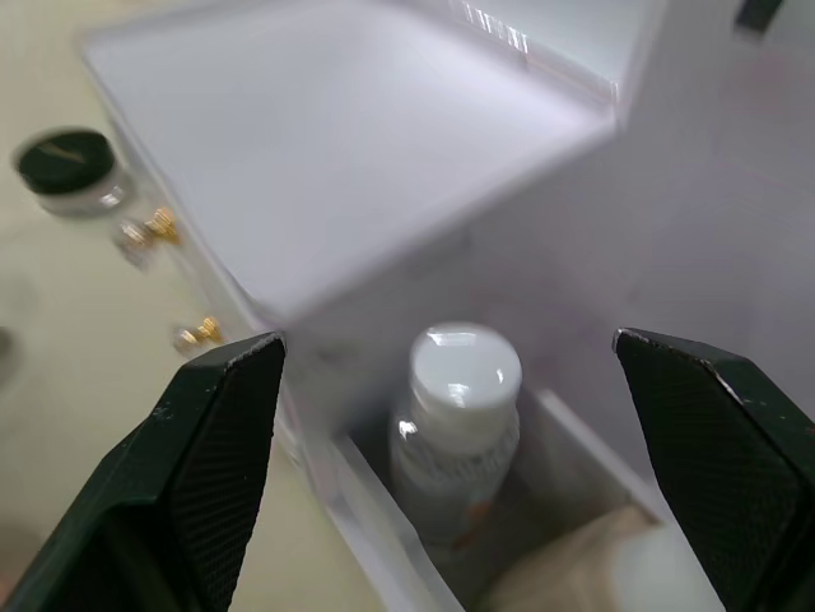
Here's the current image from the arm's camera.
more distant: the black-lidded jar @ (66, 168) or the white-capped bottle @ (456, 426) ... black-lidded jar
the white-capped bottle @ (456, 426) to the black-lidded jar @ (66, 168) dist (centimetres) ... 30
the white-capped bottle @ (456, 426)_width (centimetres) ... 3
